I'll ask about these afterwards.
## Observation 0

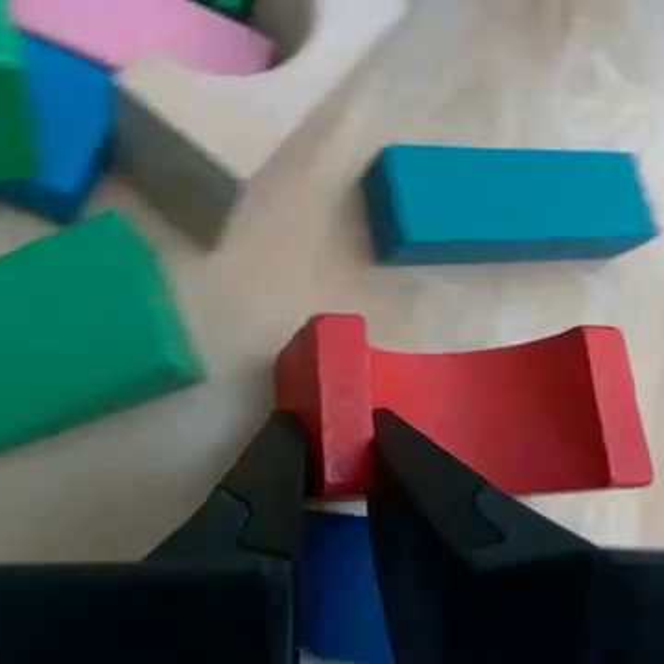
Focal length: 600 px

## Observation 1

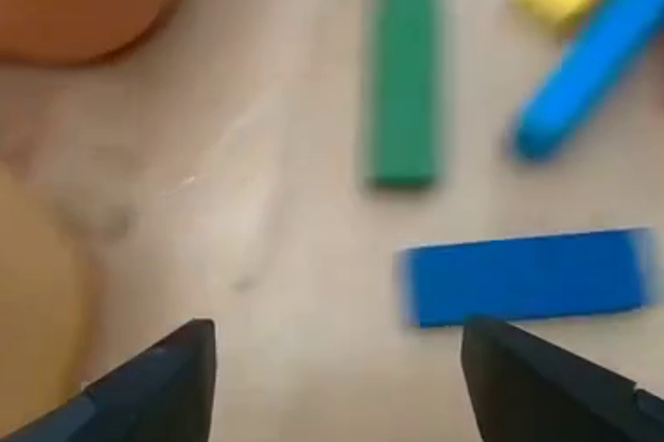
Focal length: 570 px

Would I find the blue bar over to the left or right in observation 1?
right

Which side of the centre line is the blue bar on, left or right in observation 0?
right

